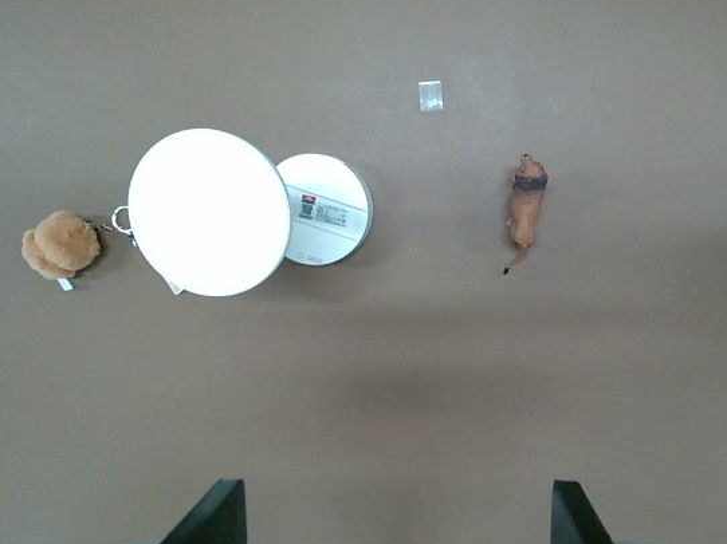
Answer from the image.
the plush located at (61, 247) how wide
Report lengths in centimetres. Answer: 7.6
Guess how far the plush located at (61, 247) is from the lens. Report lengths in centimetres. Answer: 55.1
